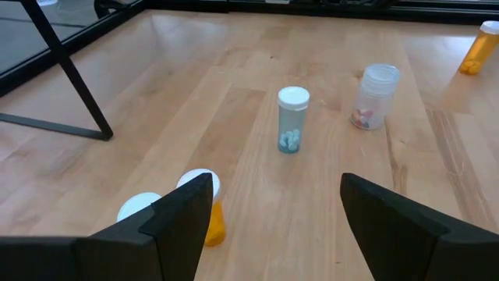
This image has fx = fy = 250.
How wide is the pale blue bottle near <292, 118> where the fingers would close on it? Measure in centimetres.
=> 2.3
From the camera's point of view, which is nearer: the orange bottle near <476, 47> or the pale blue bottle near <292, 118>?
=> pale blue bottle
